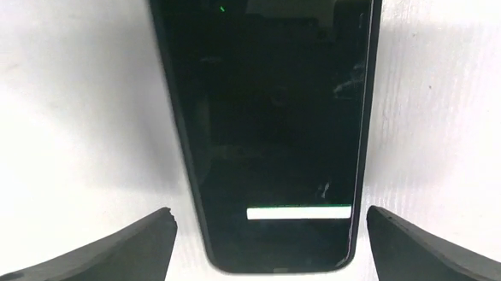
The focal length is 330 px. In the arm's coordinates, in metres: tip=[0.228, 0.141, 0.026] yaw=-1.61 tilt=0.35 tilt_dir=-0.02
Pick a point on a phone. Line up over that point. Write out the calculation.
Phone: at (268, 45)
Spot straight below the gripper: (271, 204)
Offset right in the picture ≈ -0.001 m
Offset up in the picture ≈ 0.071 m
Picture right, in the arm's axes = (cos(yaw), sin(yaw)) = (cos(-1.61), sin(-1.61)) = (-0.039, -0.999)
Picture up, in the arm's axes = (-sin(yaw), cos(yaw)) = (0.999, -0.039)
Move = offset right × picture right + offset up × picture up = -0.001 × (-0.039, -0.999) + 0.071 × (0.999, -0.039) = (0.071, -0.002) m
New position = tip + move = (0.228, 0.141) + (0.071, -0.002) = (0.299, 0.139) m
Length of the move = √(0.071² + (-0.002)²) = 0.071 m
Lined up already (within 0.02 m)? 0.071 ≥ 0.02, so no
